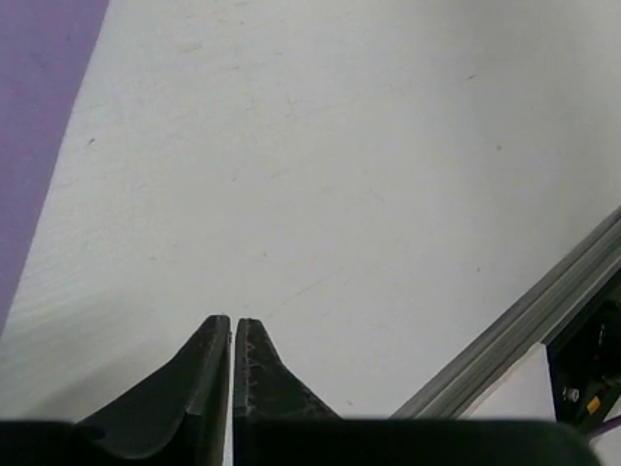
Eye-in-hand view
the surface at (x=251, y=413) distance to camera: 8.1 centimeters.
the surface at (x=488, y=241) range from camera: 37.7 centimeters.
distance from camera to the surface at (x=97, y=211): 19.5 centimeters.
farther from camera (the surface at (x=280, y=381) vs the surface at (x=536, y=253)): The surface at (x=536, y=253).
depth to the surface at (x=276, y=142): 25.2 centimeters.
the surface at (x=528, y=97) z-depth: 40.8 centimeters.
straight-line distance the surface at (x=280, y=381) to the surface at (x=276, y=142): 16.8 centimeters.
real distance the surface at (x=488, y=241) to the surface at (x=251, y=413): 32.0 centimeters.
